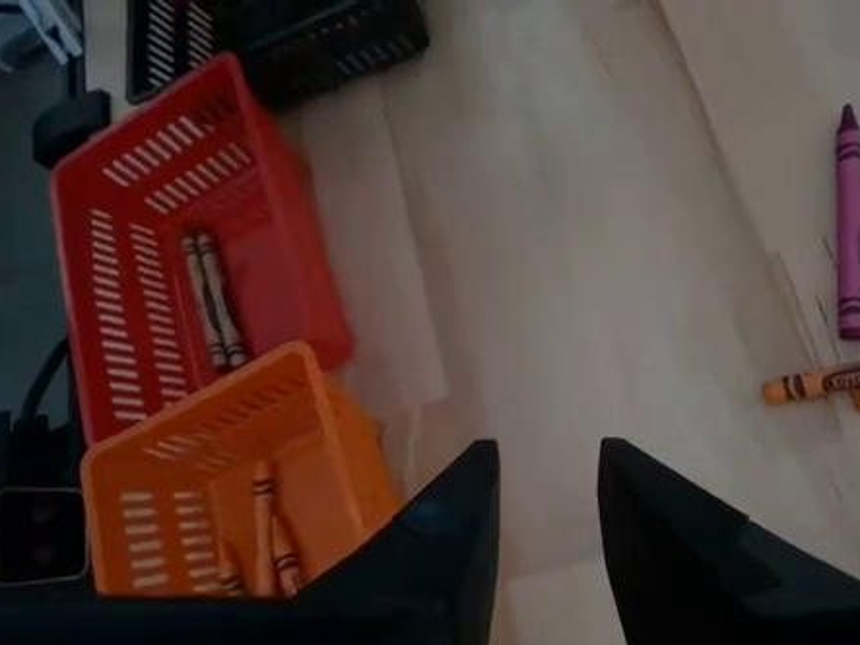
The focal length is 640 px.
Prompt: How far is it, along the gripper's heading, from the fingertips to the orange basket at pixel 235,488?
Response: It's 15.2 cm.

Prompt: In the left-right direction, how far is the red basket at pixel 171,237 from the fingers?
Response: Probably 18.1 cm to the left.

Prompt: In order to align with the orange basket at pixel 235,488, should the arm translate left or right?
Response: Hmm, left.

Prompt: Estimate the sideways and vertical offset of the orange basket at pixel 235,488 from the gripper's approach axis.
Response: Go 12.6 cm to the left and 10.3 cm down.

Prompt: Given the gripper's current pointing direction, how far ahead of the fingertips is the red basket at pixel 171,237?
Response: 24.1 cm along the approach axis.

